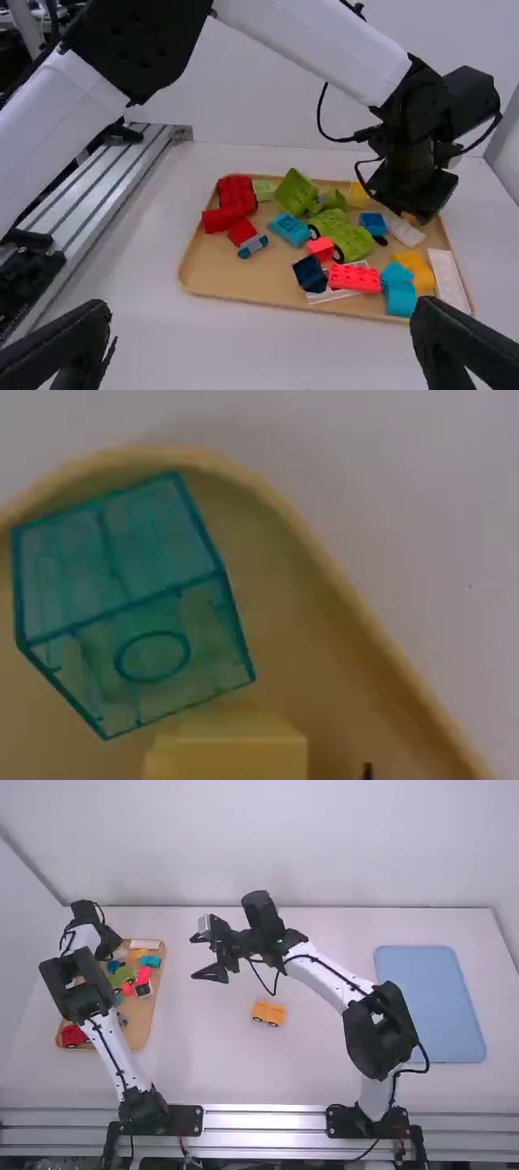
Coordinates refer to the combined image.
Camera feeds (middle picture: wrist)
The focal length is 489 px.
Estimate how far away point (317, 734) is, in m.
0.103
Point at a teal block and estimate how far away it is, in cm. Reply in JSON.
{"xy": [116, 587], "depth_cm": 7.6}
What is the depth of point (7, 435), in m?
0.102
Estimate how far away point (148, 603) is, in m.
0.075
